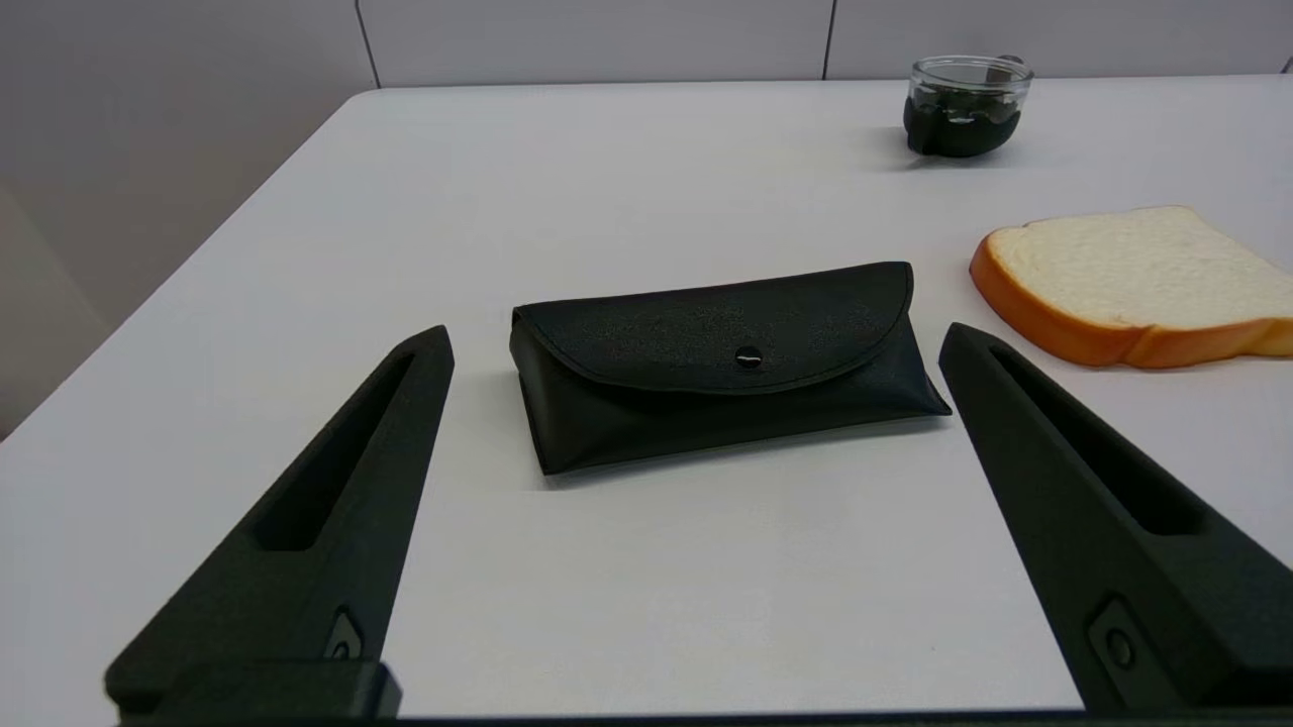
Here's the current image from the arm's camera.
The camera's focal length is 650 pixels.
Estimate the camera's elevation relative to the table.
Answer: The camera is 0.196 meters above the table.
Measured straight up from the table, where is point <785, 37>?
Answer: Relative to the table, the height of point <785, 37> is 0.034 meters.
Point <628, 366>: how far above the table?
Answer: Point <628, 366> is 0.035 meters above the table.
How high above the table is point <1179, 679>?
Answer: Point <1179, 679> is 0.125 meters above the table.
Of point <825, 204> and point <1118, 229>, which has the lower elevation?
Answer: The one that's lower is point <825, 204>.
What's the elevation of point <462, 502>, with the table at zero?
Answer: Relative to the table, the height of point <462, 502> is 0.000 meters.
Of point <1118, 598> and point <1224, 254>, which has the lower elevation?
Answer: Of point <1118, 598> and point <1224, 254>, point <1224, 254> is lower.
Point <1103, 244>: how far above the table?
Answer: Measured up from the table, point <1103, 244> is at 0.021 meters.
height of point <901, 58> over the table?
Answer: Point <901, 58> is 0.016 meters above the table.
